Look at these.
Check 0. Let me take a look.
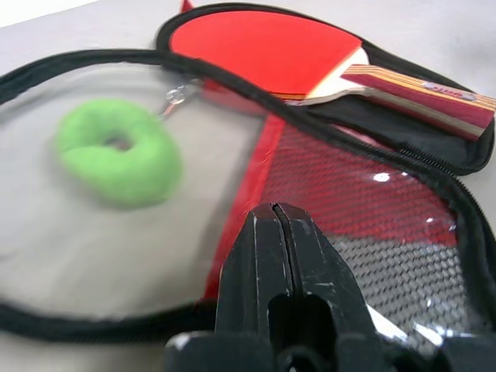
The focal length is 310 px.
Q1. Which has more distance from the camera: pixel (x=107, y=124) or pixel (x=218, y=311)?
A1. pixel (x=107, y=124)

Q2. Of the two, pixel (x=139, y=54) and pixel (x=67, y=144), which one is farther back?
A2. pixel (x=139, y=54)

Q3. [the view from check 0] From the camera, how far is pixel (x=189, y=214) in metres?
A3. 0.147

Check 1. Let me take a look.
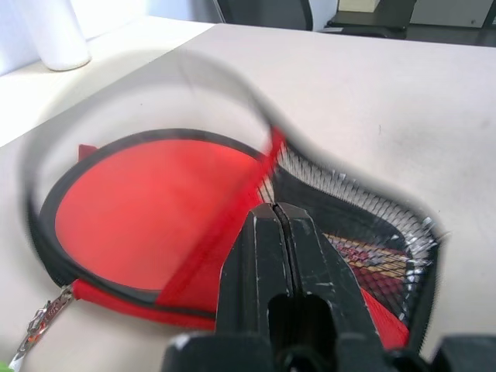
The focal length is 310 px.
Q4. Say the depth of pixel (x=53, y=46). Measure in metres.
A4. 0.477

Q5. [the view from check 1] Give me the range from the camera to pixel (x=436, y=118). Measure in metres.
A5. 0.323

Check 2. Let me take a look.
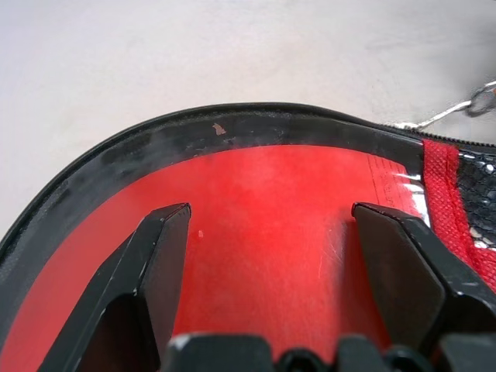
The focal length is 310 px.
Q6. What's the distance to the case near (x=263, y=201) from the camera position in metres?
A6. 0.118

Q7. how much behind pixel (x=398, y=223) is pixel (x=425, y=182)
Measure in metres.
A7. 0.034

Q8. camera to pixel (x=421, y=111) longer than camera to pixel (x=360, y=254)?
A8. yes

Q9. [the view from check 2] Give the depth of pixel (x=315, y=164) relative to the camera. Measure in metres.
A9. 0.125

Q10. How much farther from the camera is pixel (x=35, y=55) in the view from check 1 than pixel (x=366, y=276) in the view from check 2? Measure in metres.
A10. 0.397

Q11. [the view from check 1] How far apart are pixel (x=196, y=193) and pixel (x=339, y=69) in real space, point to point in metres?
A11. 0.320

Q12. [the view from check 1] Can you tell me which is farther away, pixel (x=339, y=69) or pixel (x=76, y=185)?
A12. pixel (x=339, y=69)

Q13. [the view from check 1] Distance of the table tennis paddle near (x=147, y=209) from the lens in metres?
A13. 0.211

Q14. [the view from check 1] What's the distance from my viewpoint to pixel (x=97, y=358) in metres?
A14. 0.161

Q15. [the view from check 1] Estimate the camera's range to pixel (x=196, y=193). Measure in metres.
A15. 0.218

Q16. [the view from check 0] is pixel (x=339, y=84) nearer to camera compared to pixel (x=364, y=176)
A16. no

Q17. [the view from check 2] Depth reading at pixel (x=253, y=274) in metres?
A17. 0.100

